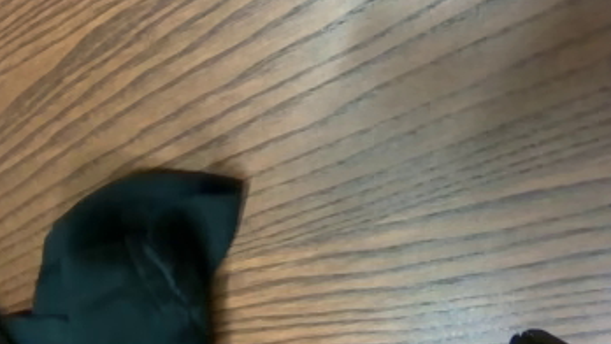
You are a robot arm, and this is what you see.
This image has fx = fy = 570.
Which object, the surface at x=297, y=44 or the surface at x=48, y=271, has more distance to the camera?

Of the surface at x=297, y=44 and the surface at x=48, y=271, the camera is farther from the surface at x=48, y=271.

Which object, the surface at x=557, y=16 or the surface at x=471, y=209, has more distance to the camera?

Of the surface at x=557, y=16 and the surface at x=471, y=209, the camera is farther from the surface at x=471, y=209.

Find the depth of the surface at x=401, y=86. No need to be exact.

Seen from the camera, the surface at x=401, y=86 lies at a depth of 21 centimetres.

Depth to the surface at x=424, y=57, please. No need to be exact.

The surface at x=424, y=57 has a depth from the camera of 20 centimetres.

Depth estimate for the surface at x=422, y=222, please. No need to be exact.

From the viewpoint of this photo, the surface at x=422, y=222 is 23 centimetres away.

